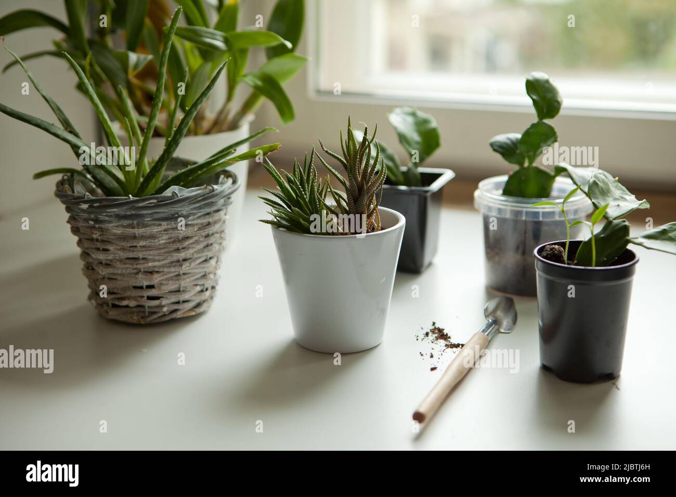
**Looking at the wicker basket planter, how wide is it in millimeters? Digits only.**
116

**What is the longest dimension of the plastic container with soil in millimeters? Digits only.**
117

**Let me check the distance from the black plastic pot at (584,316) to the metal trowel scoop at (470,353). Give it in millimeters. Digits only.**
95

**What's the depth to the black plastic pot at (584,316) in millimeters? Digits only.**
793

